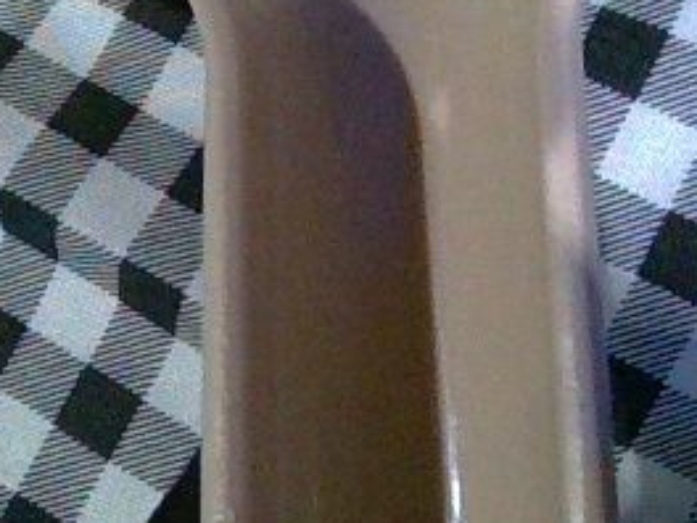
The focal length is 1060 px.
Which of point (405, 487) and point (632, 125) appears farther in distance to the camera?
point (632, 125)

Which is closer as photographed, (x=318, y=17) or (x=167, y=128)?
(x=318, y=17)

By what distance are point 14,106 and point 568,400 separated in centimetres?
10.0

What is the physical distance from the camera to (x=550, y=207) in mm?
79

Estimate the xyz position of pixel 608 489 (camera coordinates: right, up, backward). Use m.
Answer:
(0.018, -0.016, -0.075)

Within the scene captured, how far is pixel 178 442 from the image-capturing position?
14.3cm

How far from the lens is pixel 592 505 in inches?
2.91

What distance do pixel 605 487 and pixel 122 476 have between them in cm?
8.5

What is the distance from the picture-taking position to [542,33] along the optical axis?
82 mm

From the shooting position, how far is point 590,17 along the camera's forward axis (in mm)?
145

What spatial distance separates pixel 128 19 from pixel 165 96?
0.51 inches

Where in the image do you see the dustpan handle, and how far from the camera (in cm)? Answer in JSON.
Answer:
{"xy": [399, 460], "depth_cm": 8.7}

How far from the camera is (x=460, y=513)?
8.6cm

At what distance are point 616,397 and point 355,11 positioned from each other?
6.6cm

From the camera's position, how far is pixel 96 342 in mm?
146

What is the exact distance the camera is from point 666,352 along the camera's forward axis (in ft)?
0.458

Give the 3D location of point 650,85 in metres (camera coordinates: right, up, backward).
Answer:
(0.040, 0.024, -0.143)
